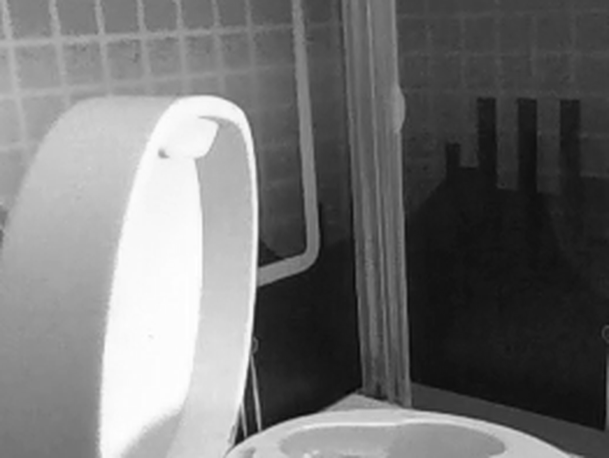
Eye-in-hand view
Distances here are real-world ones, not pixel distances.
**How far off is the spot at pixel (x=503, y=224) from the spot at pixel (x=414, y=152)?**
I get 0.119 m.

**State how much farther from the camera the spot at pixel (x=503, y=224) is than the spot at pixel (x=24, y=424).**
The gap is 0.782 m.

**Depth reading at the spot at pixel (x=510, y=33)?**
It's roughly 0.804 m from the lens.

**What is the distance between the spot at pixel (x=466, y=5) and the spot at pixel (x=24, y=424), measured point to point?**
It's about 0.811 m.

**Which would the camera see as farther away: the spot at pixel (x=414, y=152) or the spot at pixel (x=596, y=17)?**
The spot at pixel (x=414, y=152), by depth.

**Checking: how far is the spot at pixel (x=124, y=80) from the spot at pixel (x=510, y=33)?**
Best guess: 0.337 m.

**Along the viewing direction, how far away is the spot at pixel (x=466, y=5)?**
0.830 m, roughly.

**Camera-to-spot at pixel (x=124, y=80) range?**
I'd estimate 0.726 m.

